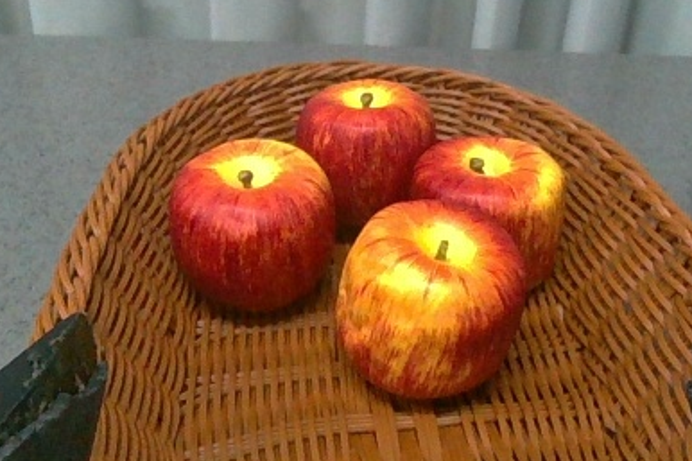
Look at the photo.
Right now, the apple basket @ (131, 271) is 19.9 cm from the gripper tips.
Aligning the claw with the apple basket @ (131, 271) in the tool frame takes 8.2 cm to the left and 10.5 cm down.
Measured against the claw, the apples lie right.
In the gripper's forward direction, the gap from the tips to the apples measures 11.2 cm.
